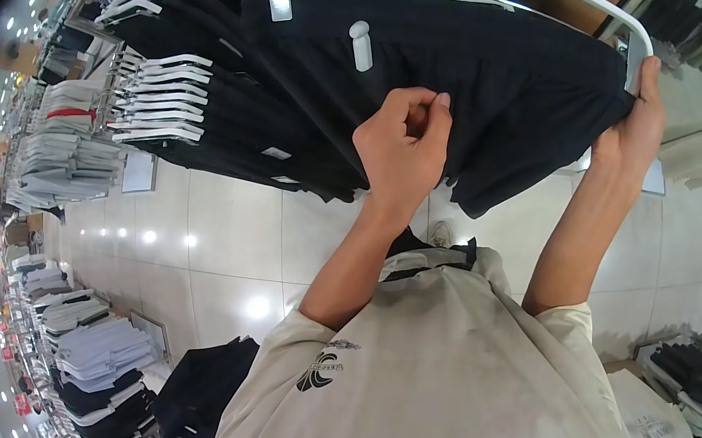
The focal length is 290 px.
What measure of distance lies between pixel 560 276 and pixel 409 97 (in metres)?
0.255

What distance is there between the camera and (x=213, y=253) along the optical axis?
1.743 metres

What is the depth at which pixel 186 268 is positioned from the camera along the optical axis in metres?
1.825

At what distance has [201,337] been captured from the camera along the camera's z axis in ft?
5.888

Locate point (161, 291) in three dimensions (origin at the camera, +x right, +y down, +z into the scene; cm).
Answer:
(-162.7, 57.6, 197.5)

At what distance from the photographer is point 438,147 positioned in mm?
222

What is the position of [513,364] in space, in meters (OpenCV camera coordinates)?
(0.161, 0.145, 0.224)

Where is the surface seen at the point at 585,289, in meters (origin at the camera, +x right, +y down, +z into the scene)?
(0.284, 0.082, 0.252)

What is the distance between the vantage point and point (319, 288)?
0.339 m

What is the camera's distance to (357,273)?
298mm

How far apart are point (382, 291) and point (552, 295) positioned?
240 millimetres

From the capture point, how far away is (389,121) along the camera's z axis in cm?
21.3

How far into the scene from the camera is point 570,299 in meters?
0.261

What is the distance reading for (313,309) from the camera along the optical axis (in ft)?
1.103

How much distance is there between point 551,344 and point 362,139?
0.940 ft

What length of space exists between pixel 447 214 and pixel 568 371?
4.120ft
